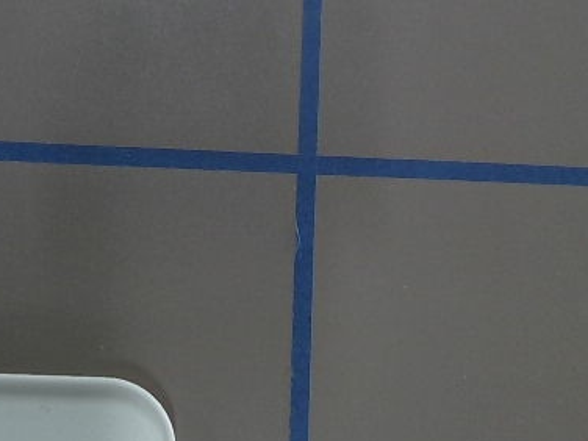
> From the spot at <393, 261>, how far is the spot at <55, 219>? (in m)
0.176 meters
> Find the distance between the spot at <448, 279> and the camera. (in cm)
38.7 centimeters
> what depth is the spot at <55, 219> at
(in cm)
35.9 centimeters
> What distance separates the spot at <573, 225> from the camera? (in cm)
40.0 centimeters
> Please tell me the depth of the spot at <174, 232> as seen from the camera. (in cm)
36.8 centimeters
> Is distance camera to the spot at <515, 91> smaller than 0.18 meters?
no
